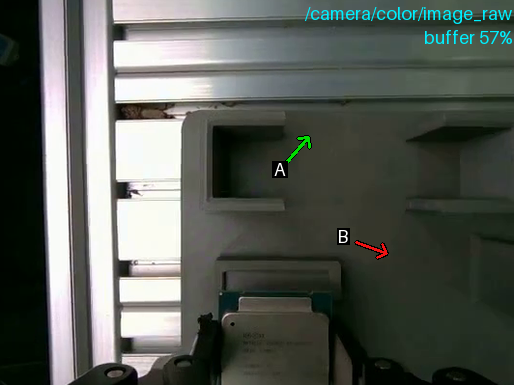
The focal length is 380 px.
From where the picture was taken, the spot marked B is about 18.3 centimeters away.
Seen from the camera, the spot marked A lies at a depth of 18.5 centimeters.
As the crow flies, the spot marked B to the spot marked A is 6.7 centimeters.
